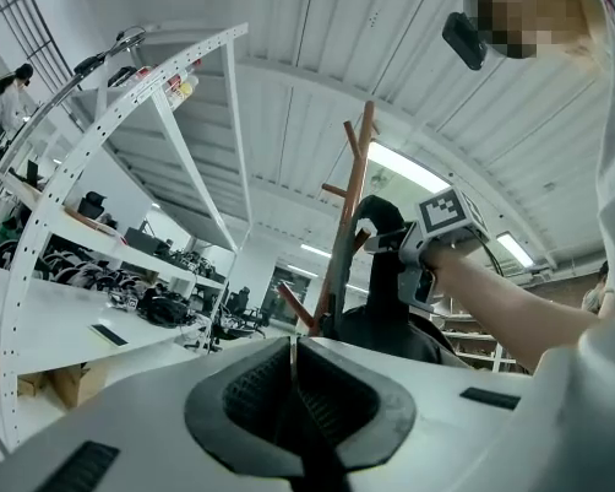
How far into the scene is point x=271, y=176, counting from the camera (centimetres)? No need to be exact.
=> 289
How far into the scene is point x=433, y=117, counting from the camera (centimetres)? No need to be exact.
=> 135
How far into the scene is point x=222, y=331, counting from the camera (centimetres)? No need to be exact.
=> 211
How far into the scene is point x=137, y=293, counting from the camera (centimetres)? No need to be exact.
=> 94
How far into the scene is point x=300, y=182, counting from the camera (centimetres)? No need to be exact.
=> 286
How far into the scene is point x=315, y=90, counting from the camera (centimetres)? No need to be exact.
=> 131
